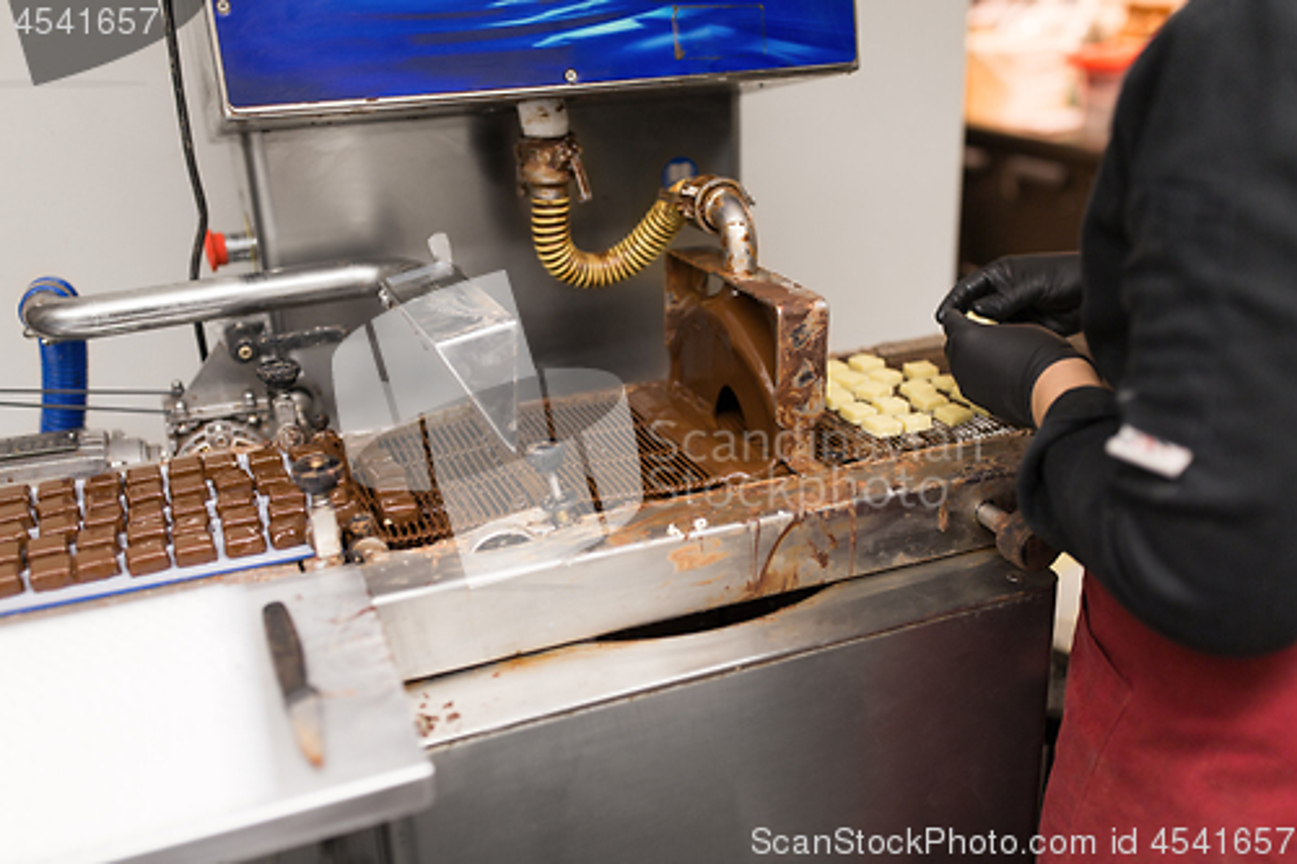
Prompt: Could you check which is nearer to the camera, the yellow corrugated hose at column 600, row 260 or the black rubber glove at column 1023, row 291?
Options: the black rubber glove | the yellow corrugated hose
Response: the black rubber glove

